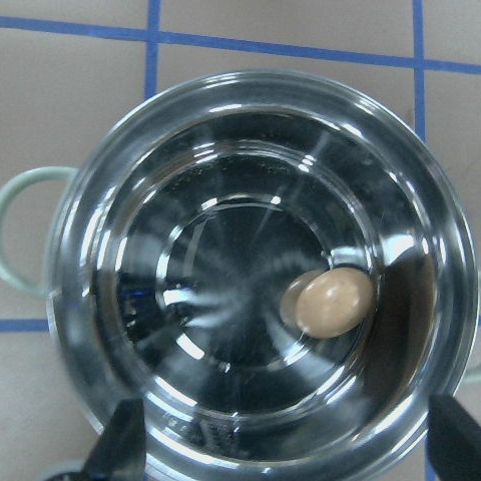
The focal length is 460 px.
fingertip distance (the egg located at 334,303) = 16 cm
